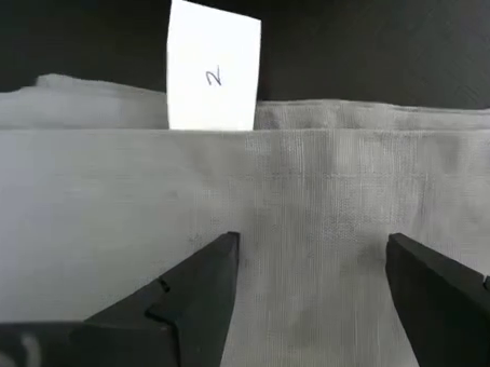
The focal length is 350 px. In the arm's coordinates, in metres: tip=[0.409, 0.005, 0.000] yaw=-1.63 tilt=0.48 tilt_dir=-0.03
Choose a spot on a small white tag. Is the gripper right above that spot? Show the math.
Small white tag: at (215, 36)
Where the gripper would land: (318, 251)
Gap right in the image ≈ -0.031 m
Gap up in the image ≈ 0.061 m
Image right, in the arm's axes = (cos(yaw), sin(yaw)) = (cos(-1.63), sin(-1.63)) = (-0.059, -0.998)
Image up, in the arm's axes = (-sin(yaw), cos(yaw)) = (0.998, -0.059)
Move = gap right · image right + gap up · image up = -0.031 · (-0.059, -0.998) + 0.061 · (0.998, -0.059) = (0.063, 0.027) m
New position = tip + move = (0.409, 0.005) + (0.063, 0.027) = (0.472, 0.032) m
Distance to move = √(0.063² + 0.027²) = 0.069 m
Lined up (within 0.02 m)? 0.069 ≥ 0.02, so no
